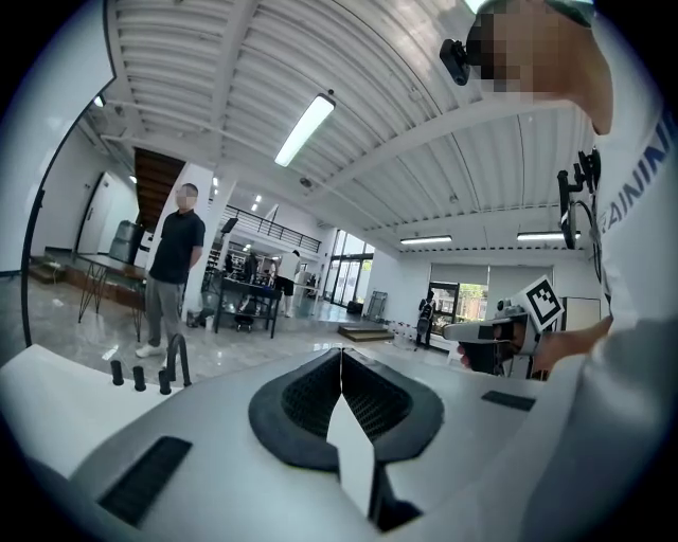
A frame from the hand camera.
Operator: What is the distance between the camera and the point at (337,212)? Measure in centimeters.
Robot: 380.0
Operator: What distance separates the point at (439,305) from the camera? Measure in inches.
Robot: 174.6
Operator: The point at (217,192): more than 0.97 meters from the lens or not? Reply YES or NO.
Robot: YES.
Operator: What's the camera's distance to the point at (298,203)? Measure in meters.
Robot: 3.246
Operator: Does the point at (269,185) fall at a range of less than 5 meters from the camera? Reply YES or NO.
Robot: YES.
